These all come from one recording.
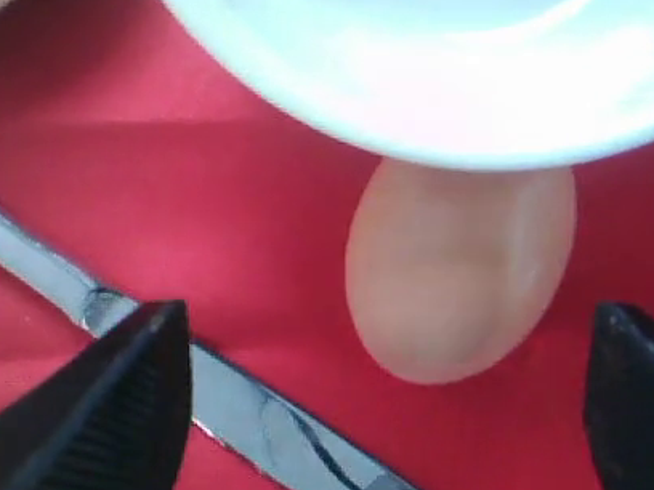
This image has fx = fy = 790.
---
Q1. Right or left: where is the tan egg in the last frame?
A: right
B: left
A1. A

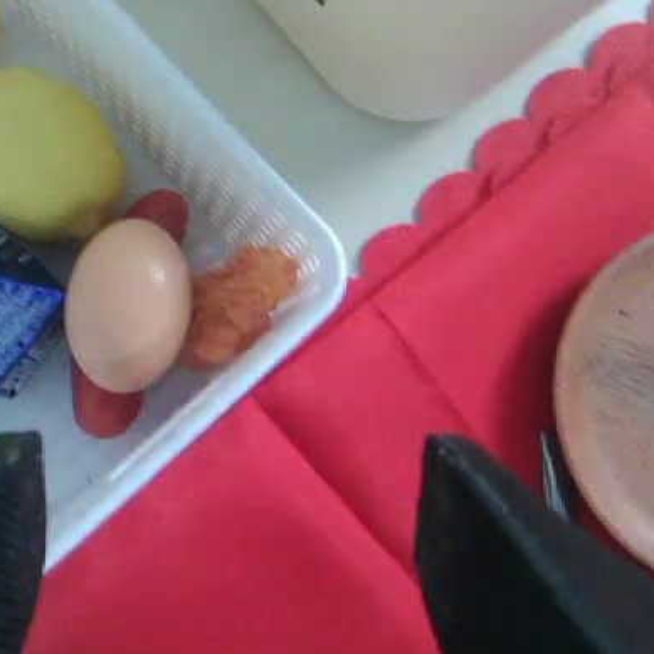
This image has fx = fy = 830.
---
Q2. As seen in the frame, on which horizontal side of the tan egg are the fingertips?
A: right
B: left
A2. A

